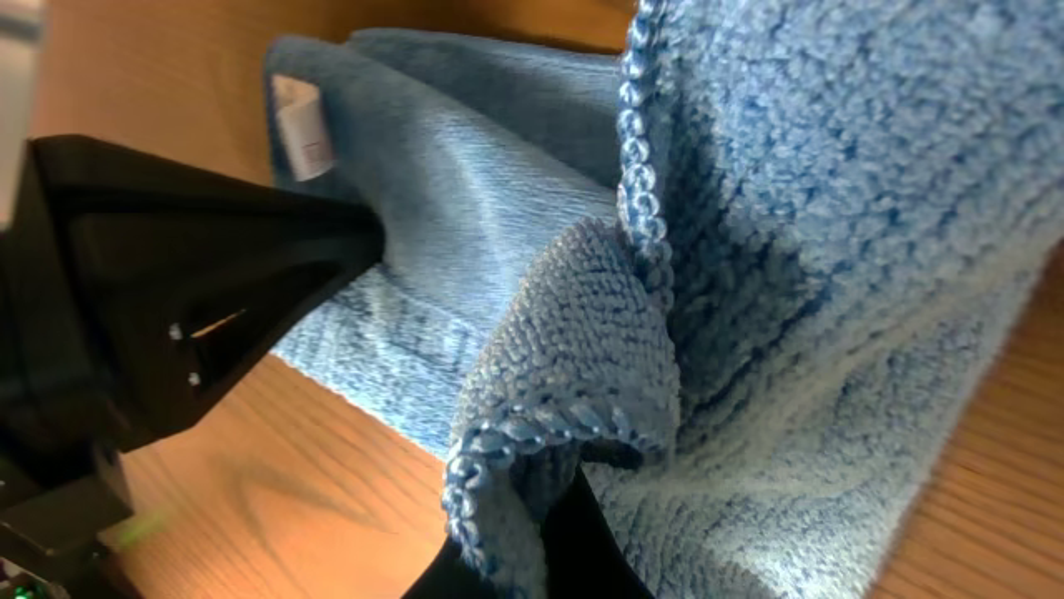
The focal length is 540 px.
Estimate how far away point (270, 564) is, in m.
0.255
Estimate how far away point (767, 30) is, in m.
0.099
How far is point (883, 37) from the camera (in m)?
0.093
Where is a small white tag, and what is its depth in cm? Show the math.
Location: (296, 99)
Endpoints: (291, 78), (313, 177)
Apparent size = sqrt((313 - 291)^2 + (177 - 78)^2) = 101 px
Real size ≈ 2.9 cm
Distance from the camera = focal length * real size / apparent size = 540 * 2.9 / 101 = 15.5 cm
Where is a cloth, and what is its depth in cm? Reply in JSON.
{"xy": [752, 330], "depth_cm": 11.0}
